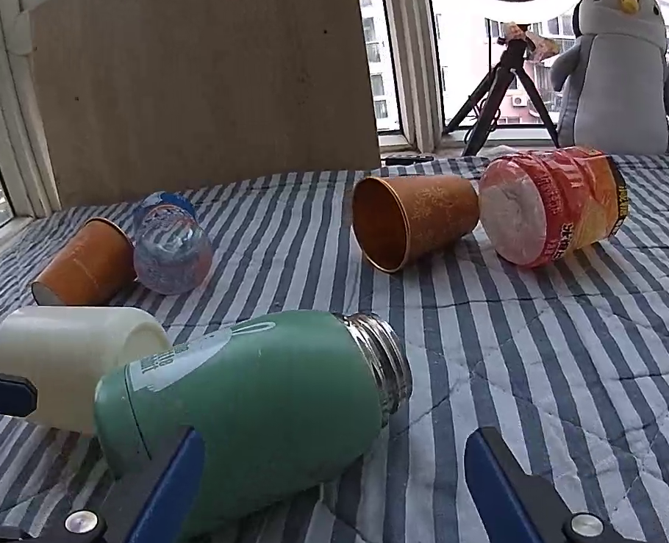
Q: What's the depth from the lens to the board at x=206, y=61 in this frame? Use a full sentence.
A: From where the picture was taken, the board at x=206, y=61 is about 23.2 inches away.
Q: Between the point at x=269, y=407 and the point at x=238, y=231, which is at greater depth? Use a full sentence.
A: From the camera's viewpoint, the farther of the point at x=269, y=407 and the point at x=238, y=231 is the point at x=238, y=231.
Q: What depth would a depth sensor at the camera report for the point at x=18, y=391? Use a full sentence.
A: From the lens, the point at x=18, y=391 is about 6.3 inches away.
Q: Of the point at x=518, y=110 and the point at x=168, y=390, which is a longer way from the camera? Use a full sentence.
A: Of the pair the point at x=518, y=110 and the point at x=168, y=390, the one farther out is the point at x=518, y=110.
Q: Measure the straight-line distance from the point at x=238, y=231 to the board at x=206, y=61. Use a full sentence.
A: Taking depth into account, the point at x=238, y=231 and the board at x=206, y=61 are 11.9 inches apart.
